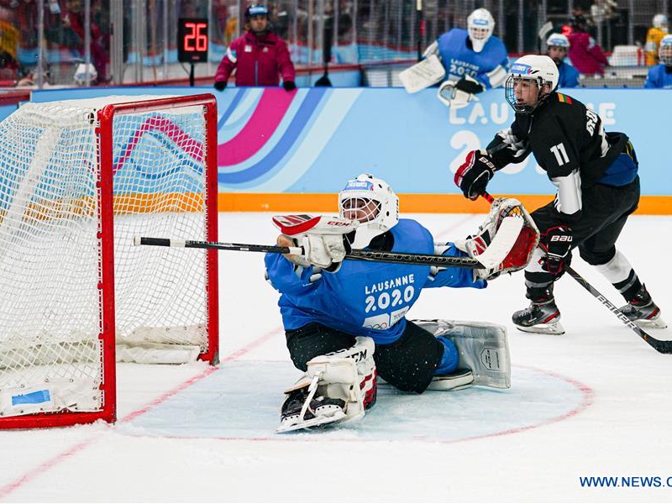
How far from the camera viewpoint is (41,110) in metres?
7.41

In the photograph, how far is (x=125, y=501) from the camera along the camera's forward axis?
5.70 m

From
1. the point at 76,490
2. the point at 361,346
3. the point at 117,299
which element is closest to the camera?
the point at 76,490

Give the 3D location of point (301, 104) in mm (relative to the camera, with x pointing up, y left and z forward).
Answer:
(1055, 249, 17156)

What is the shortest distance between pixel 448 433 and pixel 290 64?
11.1 metres

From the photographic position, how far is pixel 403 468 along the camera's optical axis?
6192 mm

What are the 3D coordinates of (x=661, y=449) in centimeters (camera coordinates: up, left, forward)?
(-54, -89, 658)

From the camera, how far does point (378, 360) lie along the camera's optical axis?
764 cm

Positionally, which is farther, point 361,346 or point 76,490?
point 361,346

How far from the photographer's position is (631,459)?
641cm

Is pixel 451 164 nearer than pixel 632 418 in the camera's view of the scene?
No

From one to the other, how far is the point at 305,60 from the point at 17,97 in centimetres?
1232

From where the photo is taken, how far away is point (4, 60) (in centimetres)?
1553

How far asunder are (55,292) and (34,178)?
0.37 metres

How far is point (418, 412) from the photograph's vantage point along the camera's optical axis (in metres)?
7.29

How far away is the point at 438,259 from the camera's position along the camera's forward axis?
7.16 meters

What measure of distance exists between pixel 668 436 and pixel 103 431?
1.61m

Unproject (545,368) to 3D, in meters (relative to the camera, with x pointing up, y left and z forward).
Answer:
(-0.42, -0.75, 8.62)

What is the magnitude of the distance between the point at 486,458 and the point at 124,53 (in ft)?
42.9

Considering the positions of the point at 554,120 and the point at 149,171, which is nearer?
the point at 554,120

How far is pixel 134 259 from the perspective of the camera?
30.1ft

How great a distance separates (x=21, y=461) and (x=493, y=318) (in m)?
4.53

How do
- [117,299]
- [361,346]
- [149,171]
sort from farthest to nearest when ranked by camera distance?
[149,171]
[117,299]
[361,346]
